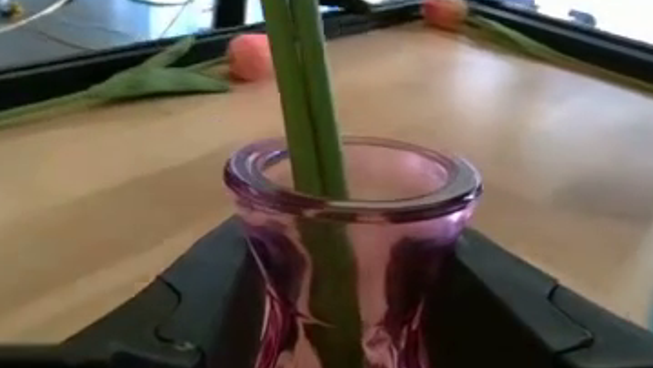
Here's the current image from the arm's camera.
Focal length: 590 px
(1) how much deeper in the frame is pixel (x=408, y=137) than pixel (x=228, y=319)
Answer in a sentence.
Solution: I'd say 12.4 inches.
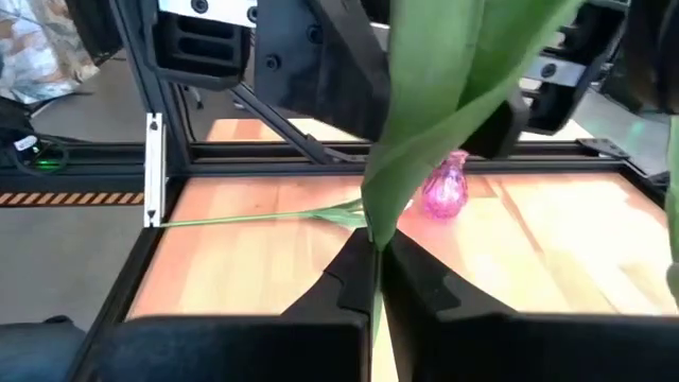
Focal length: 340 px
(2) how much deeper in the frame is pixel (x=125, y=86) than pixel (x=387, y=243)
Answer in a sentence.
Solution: I'd say 106.8 inches.
